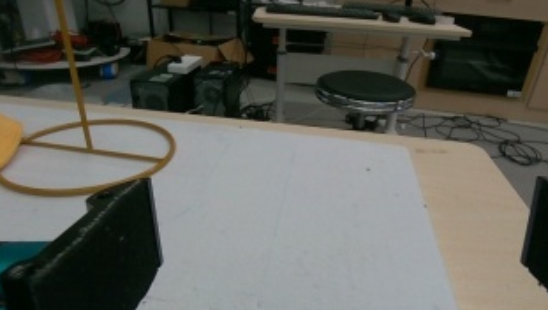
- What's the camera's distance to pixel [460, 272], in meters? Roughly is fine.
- About 0.27 m from the camera.
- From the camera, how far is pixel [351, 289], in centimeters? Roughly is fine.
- The depth is 23 cm.
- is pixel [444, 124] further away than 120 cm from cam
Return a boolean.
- true
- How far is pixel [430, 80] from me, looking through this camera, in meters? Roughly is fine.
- Approximately 2.44 m.
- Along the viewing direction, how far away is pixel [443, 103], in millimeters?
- About 2447 mm from the camera.
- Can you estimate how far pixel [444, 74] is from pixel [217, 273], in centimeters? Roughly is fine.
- Approximately 251 cm.
